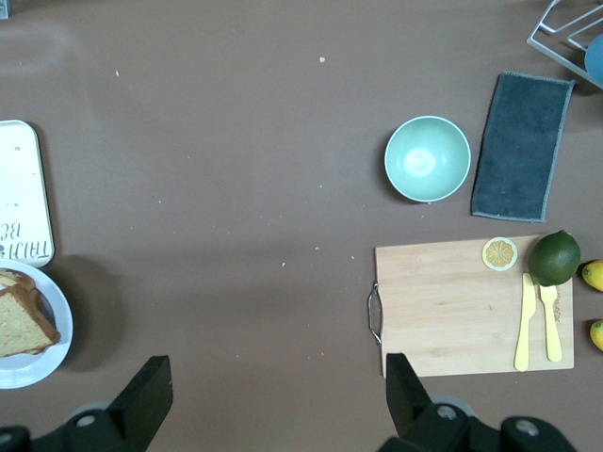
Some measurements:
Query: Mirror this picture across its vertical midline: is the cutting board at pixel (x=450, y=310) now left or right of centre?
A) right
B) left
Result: B) left
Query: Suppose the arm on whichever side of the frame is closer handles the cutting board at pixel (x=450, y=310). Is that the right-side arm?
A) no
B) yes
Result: B) yes
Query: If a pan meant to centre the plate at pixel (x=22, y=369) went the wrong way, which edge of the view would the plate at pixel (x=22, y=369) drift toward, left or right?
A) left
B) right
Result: A) left
